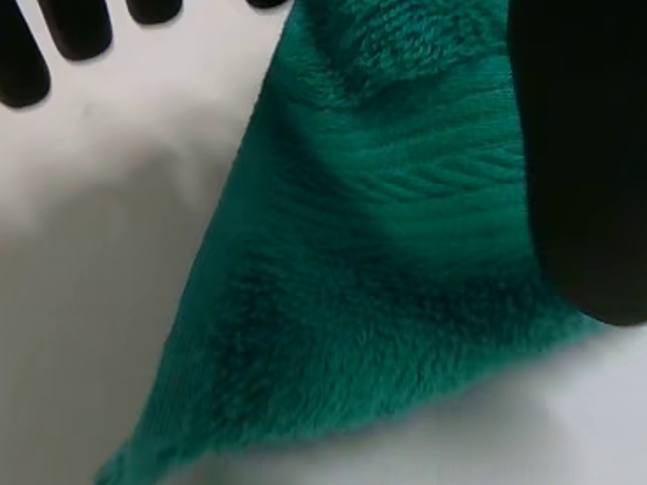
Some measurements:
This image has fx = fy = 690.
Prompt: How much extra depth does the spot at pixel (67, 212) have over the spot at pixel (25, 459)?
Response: 4.7 cm.

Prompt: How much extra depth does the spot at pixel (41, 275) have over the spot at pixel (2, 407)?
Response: 2.5 cm.

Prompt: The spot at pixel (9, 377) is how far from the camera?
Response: 17.4 cm.

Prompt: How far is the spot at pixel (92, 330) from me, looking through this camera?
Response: 18.4 cm.

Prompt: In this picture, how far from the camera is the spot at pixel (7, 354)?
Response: 17.8 cm.

